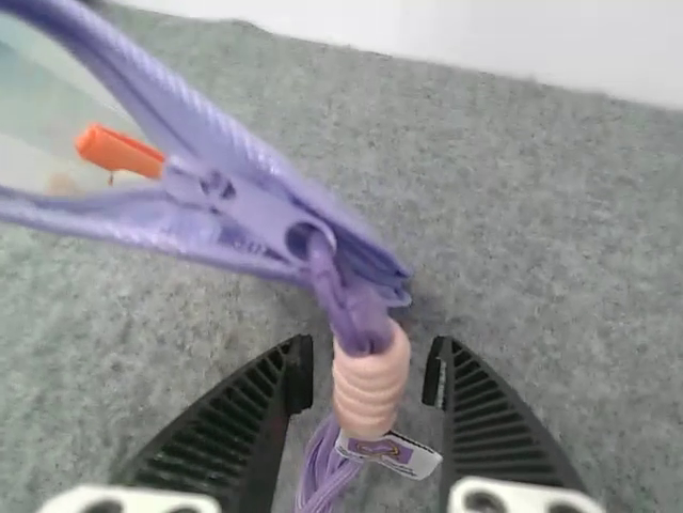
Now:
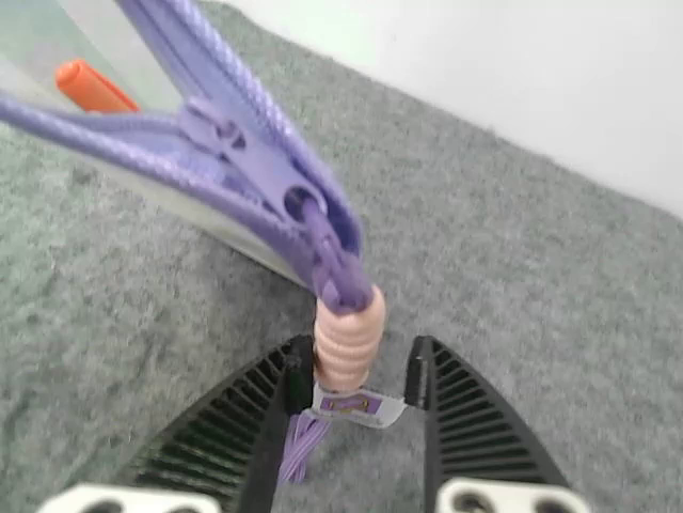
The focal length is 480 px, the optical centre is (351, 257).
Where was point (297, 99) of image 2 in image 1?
[322, 97]
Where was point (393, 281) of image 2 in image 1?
[453, 262]
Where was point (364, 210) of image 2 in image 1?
[410, 194]
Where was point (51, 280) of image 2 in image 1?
[126, 327]
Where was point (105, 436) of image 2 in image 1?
hidden
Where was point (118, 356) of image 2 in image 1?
[198, 389]
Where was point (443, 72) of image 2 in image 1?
[466, 30]
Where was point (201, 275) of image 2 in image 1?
[259, 294]
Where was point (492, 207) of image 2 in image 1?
[547, 161]
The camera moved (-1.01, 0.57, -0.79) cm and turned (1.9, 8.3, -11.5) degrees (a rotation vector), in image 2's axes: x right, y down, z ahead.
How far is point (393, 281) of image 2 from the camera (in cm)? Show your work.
In image 1: (453, 262)
Lens distortion: small
Corrected for the turn = (453, 262) rotated by (-1.9, -8.3, 11.5) degrees = (378, 291)
Shift in x = 378 − 393 = -15 px
Pixels from centre = 378 − 351 = 27 px
Depth = (focal length × move right − pixels from centre × move ahead) ÷ shift = (480 × (-1.01) − 27 × (-0.79)) ÷ (-15) = (-484.8 − (-21.33)) ÷ (-15) = -463.47 ÷ (-15) = 30.9 cm
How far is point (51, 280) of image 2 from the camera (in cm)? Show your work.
In image 1: (126, 327)
Lens distortion: small
Corrected for the turn = (126, 327) rotated by (-1.9, -8.3, 11.5) degrees = (21, 292)
Shift in x = 21 − 51 = -30 px
Pixels from centre = 21 − 351 = -330 px
Depth = (focal length × move right − pixels from centre × move ahead) ÷ shift = (480 × (-1.01) − (-330) × (-0.79)) ÷ (-30) = (-484.8 − 260.7) ÷ (-30) = -745.5 ÷ (-30) = 24.9 cm
